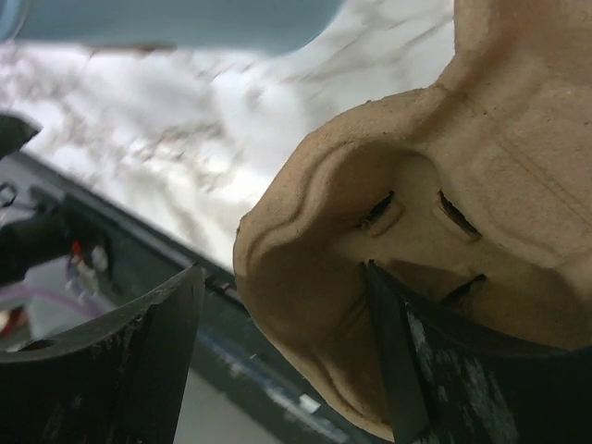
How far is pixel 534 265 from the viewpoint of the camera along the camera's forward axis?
100mm

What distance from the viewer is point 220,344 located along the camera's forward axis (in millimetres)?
352

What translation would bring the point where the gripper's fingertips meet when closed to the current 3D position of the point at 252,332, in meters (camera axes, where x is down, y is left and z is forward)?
(0.075, 0.035, 0.169)

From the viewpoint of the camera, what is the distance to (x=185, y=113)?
0.895 ft

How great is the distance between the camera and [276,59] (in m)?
0.210

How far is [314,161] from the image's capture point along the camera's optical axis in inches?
4.20

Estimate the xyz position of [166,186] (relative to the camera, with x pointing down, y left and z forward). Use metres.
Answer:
(-0.033, 0.116, 0.320)

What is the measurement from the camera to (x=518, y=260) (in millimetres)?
104

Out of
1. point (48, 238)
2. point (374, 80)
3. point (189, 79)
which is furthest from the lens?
point (48, 238)

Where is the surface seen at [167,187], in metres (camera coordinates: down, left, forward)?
(-0.032, 0.115, 0.319)

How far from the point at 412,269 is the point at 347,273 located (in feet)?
0.080

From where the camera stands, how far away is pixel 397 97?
9.8 cm

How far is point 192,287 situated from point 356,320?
63mm

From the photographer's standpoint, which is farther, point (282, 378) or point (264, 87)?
point (282, 378)

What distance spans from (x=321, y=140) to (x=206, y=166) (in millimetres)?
190

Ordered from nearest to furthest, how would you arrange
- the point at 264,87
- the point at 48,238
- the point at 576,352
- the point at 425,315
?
the point at 576,352, the point at 425,315, the point at 264,87, the point at 48,238

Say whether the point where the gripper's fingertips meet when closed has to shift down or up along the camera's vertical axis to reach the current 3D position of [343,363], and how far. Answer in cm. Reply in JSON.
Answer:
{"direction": "down", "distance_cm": 3.4}

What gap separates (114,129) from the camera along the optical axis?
34.1 centimetres

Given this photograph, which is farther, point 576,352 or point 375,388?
point 375,388

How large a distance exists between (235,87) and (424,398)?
0.697ft

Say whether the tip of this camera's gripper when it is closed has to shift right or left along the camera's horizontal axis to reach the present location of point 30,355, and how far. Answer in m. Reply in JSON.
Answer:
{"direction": "left", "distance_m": 0.038}

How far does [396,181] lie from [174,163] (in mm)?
229

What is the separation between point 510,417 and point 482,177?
0.200 feet

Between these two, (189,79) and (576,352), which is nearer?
(576,352)

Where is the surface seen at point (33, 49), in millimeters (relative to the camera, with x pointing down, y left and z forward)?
(-187, 284, 385)

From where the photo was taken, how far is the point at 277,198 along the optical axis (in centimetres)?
11.7

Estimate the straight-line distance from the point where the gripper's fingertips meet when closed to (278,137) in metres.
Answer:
0.108
